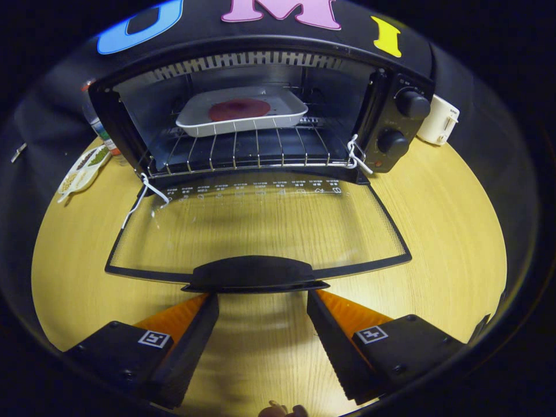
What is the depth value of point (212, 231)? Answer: approx. 19.2 cm
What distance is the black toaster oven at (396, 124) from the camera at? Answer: approx. 15.8 cm
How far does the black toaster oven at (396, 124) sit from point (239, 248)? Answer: approx. 23.6 cm
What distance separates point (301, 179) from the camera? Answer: approx. 25.1 cm
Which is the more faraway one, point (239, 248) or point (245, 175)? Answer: point (245, 175)
